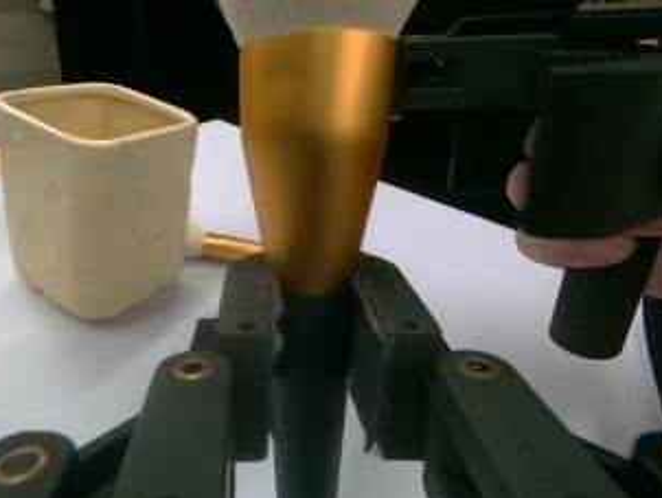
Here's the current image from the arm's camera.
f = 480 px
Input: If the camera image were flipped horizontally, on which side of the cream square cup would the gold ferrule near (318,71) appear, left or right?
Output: Left.
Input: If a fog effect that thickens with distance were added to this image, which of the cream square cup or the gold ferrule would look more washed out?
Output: The cream square cup.
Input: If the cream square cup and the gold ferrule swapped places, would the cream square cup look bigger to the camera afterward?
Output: Yes.
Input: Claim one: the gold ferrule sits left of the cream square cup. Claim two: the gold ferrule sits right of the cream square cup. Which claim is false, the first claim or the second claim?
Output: The first claim.
